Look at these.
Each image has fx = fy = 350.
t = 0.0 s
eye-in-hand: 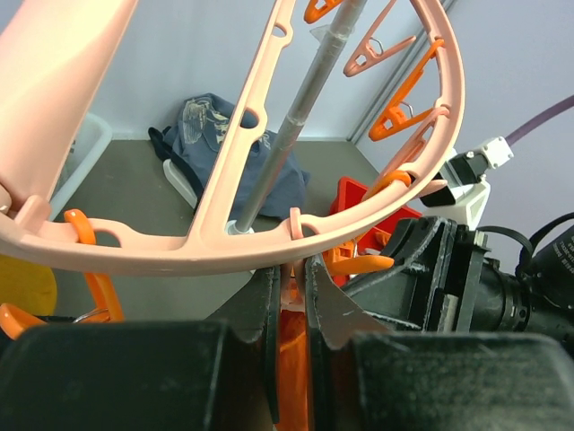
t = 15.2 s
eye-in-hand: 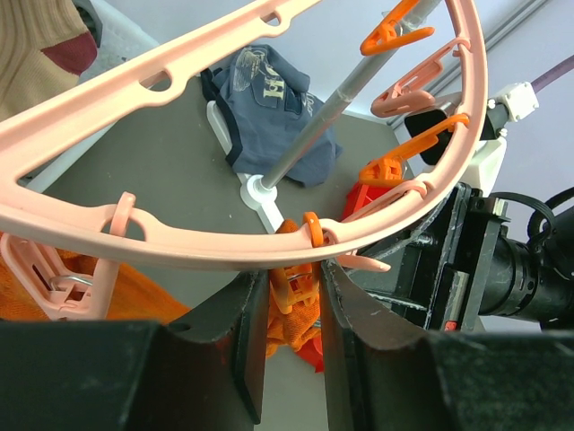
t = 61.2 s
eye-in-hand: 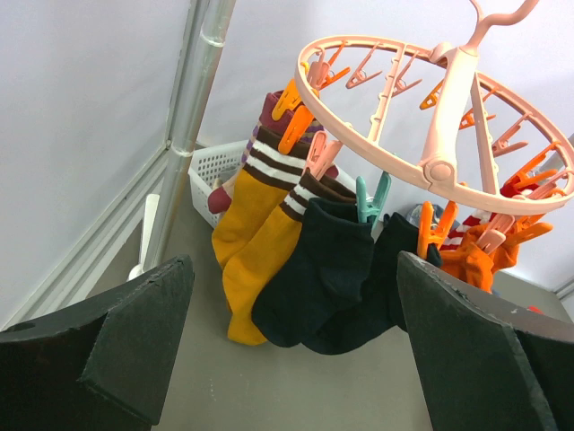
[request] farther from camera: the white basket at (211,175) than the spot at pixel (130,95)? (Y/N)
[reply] Y
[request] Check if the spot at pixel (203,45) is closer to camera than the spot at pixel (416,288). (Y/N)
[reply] N
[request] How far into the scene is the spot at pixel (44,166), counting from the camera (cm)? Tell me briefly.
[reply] Depth: 41.1 cm.
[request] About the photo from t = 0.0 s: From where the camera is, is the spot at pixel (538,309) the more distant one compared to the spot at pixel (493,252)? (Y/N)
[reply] N
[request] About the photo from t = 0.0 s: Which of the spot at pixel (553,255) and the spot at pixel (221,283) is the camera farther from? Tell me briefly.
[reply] The spot at pixel (221,283) is the farther one.
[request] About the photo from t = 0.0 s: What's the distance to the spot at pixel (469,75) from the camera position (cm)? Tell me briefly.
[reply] Roughly 79.7 cm.
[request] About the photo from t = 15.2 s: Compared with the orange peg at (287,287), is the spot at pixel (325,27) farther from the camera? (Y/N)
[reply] Y
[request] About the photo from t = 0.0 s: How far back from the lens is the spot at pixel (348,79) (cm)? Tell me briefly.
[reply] 86.1 cm, roughly.
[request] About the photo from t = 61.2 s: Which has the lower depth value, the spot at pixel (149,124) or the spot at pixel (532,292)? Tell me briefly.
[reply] The spot at pixel (149,124) is the nearer one.
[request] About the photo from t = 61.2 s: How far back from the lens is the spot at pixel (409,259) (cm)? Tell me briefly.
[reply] About 13.5 cm from the camera.
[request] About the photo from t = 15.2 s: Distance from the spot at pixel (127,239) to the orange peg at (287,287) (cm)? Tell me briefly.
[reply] Roughly 6.6 cm in a straight line.
